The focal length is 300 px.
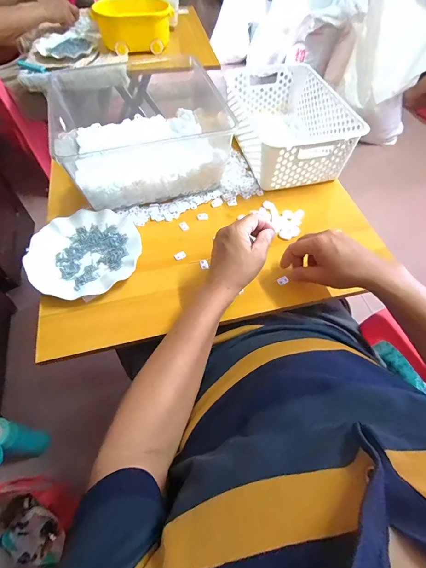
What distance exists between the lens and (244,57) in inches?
79.03

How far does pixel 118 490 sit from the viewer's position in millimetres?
254

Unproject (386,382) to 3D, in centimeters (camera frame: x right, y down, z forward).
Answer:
(16.8, 9.6, 28.9)

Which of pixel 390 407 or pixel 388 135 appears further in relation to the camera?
pixel 388 135

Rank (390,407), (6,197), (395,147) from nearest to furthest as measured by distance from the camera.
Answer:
(390,407) < (6,197) < (395,147)

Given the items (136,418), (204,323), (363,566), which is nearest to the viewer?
(363,566)

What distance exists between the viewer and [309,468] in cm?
19.6

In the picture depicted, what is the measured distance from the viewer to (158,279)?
0.501 metres

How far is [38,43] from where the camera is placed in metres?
0.952

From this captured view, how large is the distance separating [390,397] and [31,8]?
145.1 centimetres

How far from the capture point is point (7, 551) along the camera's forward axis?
635mm

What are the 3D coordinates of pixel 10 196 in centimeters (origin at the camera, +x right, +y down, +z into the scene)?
(-72.6, -31.5, 107.1)

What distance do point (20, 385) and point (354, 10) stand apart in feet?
7.234

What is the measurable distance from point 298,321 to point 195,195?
1.029 ft

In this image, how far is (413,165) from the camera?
5.089 feet

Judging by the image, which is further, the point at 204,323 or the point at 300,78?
the point at 300,78

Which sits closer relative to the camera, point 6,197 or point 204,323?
point 204,323

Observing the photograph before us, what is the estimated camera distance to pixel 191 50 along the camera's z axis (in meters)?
1.140

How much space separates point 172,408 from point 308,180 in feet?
1.657

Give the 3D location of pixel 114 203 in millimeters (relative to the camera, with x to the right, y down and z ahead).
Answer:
(-183, -149, 552)

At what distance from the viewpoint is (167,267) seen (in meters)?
0.513

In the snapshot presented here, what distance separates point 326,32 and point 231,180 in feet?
5.170

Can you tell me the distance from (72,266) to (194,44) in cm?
108.5
